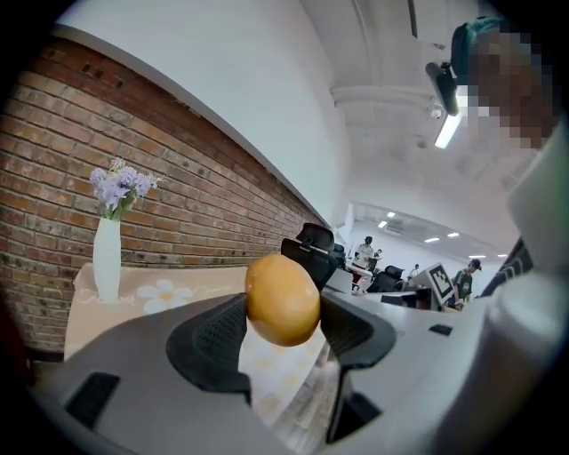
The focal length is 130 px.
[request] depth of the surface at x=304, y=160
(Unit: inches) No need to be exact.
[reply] 44 in
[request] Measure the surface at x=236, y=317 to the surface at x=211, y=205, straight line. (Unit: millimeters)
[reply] 749 mm
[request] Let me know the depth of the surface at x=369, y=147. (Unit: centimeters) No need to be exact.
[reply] 222 cm
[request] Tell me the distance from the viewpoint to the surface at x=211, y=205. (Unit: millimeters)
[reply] 693 mm
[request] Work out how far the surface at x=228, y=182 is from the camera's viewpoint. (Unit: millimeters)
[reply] 739 mm
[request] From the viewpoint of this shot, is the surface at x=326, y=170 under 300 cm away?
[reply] yes
